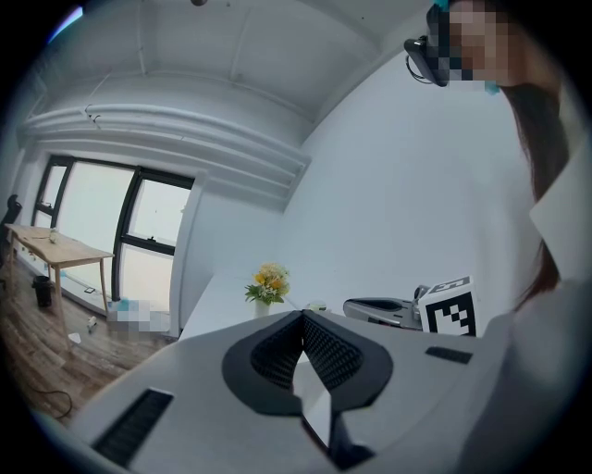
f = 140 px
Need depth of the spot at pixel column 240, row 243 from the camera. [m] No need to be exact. 1.29 meters.
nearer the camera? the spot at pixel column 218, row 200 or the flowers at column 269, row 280 The flowers at column 269, row 280.
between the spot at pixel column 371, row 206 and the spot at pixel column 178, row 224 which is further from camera The spot at pixel column 178, row 224.
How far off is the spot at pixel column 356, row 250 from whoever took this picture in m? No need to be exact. 0.56 meters.
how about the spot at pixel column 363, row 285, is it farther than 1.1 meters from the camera No.
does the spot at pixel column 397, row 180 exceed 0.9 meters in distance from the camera No.
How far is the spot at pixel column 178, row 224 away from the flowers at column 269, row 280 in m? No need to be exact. 1.46 meters.
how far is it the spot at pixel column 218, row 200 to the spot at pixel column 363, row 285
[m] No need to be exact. 1.34 meters.
